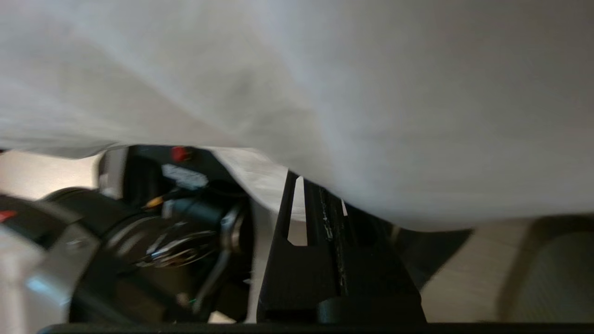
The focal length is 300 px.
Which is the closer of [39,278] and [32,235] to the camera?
[39,278]

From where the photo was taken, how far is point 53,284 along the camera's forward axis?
220mm

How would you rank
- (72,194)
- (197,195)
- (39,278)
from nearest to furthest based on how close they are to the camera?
1. (39,278)
2. (72,194)
3. (197,195)

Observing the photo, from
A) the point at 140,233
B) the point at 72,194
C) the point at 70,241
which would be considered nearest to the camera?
the point at 70,241

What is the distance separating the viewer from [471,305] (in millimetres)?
609

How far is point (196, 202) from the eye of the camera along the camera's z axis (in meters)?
0.525

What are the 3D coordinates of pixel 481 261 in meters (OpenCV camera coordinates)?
(0.355, 0.177, 0.577)

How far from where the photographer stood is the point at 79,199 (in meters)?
0.400

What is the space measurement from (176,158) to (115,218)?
0.572 ft

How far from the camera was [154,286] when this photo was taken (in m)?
0.244

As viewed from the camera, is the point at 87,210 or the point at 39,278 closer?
the point at 39,278

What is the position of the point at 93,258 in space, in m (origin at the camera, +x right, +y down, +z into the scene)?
(-0.176, 0.076, 0.257)

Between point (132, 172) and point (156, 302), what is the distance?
430mm

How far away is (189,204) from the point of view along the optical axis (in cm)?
53.7

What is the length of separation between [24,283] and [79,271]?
0.171 ft

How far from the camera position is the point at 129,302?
217 millimetres

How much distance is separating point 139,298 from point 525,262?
62.2 cm

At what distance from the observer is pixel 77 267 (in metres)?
0.240

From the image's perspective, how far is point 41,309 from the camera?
22.5cm

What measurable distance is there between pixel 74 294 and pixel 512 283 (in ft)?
2.203

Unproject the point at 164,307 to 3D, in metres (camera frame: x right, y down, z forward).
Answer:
(-0.102, 0.105, 0.228)

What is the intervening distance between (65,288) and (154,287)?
6.0 cm
